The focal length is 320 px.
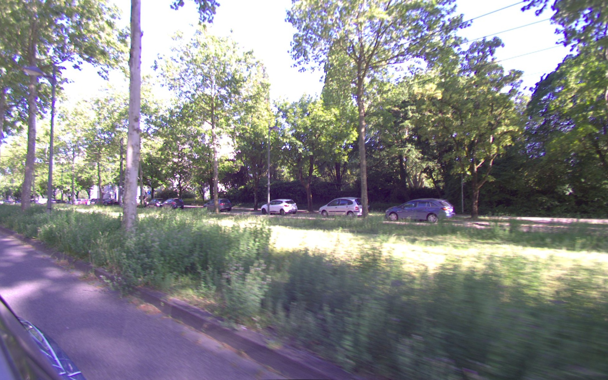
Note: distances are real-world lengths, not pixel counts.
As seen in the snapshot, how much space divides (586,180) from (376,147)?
18.8 metres

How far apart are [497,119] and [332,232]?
1356 cm

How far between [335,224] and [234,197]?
129ft

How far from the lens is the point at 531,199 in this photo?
25422 millimetres

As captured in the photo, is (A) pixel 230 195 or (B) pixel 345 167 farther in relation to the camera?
(A) pixel 230 195

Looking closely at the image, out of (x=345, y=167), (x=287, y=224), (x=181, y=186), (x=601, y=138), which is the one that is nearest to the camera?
(x=287, y=224)

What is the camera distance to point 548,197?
24020 mm

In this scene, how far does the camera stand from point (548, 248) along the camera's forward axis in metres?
8.33

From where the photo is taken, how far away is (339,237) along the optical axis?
10.5 metres

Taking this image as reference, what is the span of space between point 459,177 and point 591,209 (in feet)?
29.6

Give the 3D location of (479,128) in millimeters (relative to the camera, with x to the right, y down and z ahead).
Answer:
(12111, -3949, 21253)

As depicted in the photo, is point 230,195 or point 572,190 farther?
point 230,195

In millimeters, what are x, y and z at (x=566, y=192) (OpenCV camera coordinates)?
(20191, 240, 23920)

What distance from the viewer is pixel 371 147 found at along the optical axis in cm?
3617

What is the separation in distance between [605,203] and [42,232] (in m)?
31.9

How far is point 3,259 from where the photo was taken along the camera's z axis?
7.57 metres

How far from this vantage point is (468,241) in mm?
9964

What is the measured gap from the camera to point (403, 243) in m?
8.92

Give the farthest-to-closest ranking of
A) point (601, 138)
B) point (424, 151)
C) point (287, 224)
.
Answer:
point (424, 151), point (601, 138), point (287, 224)

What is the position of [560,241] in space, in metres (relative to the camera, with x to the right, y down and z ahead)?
(7.54, 1.47, 9.12)

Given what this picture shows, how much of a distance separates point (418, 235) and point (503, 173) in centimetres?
1891

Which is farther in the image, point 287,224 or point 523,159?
point 523,159

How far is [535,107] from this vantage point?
24.6 m
